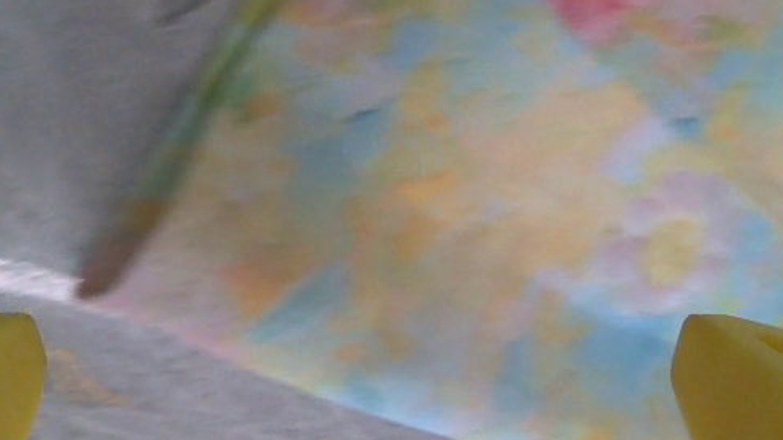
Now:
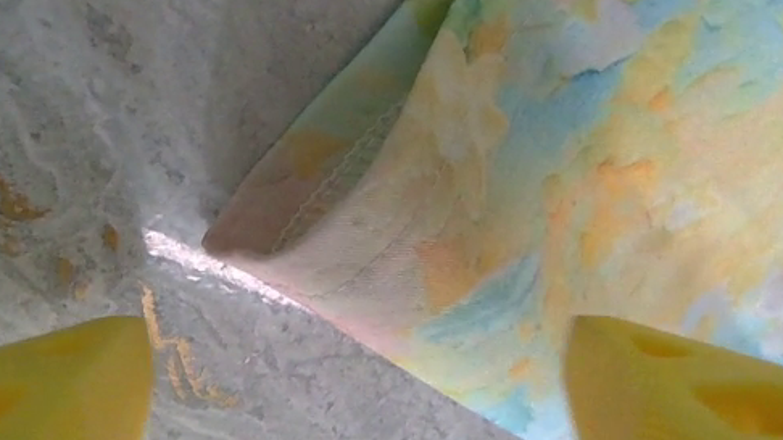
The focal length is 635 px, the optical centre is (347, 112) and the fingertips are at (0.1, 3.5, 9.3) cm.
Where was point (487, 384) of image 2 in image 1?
[326, 370]
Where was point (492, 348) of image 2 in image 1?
[316, 341]
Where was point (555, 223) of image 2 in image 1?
[362, 234]
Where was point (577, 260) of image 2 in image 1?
[393, 260]
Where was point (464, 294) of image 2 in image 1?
[275, 302]
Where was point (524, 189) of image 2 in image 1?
[323, 212]
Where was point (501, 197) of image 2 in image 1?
[299, 222]
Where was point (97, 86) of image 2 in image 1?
out of view
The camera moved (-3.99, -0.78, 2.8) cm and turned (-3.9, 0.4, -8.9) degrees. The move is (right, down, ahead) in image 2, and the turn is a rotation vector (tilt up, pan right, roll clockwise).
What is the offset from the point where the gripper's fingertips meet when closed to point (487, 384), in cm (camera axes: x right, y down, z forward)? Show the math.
Match in image 1: (326, 370)
Lens distortion: small
Without the rotation = (326, 370) rotated by (3.9, -0.4, 8.9) degrees = (287, 315)
Disparity in x = 287 - 487 = -200 px
Pixels from centre = 287 - 347 = -60 px
Depth = (focal length * move right - pixels from centre * move ahead) / disparity = (635 * (-3.99) - (-60) * 2.8) / (-200) = (-2533.65 - (-168)) / (-200) = -2365.65 / (-200) = 11.8 cm
Right of the camera = (x - centre x) * depth / focal length = (487 - 347) * 11.8 / 635 = 2.6 cm
Down from the camera = (y - centre y) * depth / focal length = (384 - 112) * 11.8 / 635 = 5.1 cm
From the fingertips = (right, down, depth) - fingertips = (2.6, 5.1, 11.8) - (0.1, 3.5, 9.3) = (2.5, 1.6, 2.5) cm
Is that point where the fingertips would close? no
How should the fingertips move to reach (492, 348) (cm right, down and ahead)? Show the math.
Match in image 1: (316, 341)
Lens distortion: small
Without the rotation = (316, 341) rotated by (3.9, -0.4, 8.9) degrees = (281, 286)
Disparity in x = 281 - 492 = -211 px
Pixels from centre = 281 - 347 = -66 px
Depth = (focal length * move right - pixels from centre * move ahead) / disparity = (635 * (-3.99) - (-66) * 2.8) / (-211) = (-2533.65 - (-184.8)) / (-211) = -2348.85 / (-211) = 11.1 cm
Right of the camera = (x - centre x) * depth / focal length = (492 - 347) * 11.1 / 635 = 2.5 cm
Down from the camera = (y - centre y) * depth / focal length = (348 - 112) * 11.1 / 635 = 4.1 cm
From the fingertips = (right, down, depth) - fingertips = (2.5, 4.1, 11.1) - (0.1, 3.5, 9.3) = (2.4, 0.6, 1.8) cm
Is that point where the fingertips would close? maybe
